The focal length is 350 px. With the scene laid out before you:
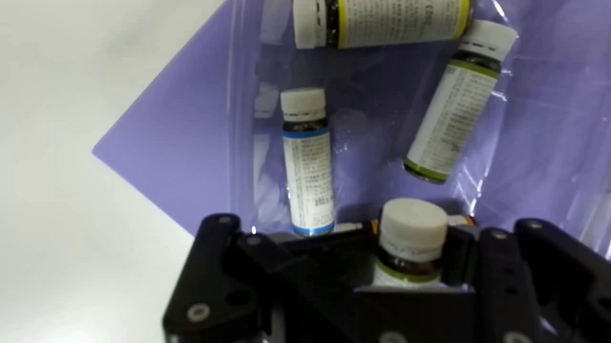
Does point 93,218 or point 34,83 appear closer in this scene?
point 34,83

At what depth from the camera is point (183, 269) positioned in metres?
0.099

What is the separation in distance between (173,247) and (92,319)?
0.264 feet

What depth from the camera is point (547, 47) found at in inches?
7.12

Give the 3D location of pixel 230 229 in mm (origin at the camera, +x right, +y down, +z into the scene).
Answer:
(-27, 20, 123)

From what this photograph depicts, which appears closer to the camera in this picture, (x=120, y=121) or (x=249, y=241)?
(x=249, y=241)

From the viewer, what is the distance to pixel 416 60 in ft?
0.600

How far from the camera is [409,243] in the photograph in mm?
129

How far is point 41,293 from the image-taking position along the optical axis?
8.83 inches

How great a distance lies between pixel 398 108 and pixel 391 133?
0.046ft

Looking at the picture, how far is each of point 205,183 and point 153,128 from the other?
4.1 cm

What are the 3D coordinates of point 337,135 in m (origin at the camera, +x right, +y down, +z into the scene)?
(0.016, -0.021, 0.195)

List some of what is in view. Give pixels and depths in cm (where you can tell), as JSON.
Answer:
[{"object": "white-capped bottle", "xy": [413, 229], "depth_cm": 12.8}, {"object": "green-banded bottle", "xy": [453, 115], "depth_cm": 17.1}, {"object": "blue-banded bottle", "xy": [310, 176], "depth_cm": 18.2}, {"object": "orange-banded bottle", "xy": [460, 220]}, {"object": "yellow-banded bottle", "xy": [401, 21], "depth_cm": 15.5}]

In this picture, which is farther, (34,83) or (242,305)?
(34,83)

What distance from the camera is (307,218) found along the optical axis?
0.190 metres

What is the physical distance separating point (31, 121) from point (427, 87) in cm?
21.3

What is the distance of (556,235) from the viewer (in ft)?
0.386

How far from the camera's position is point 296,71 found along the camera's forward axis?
18.3cm
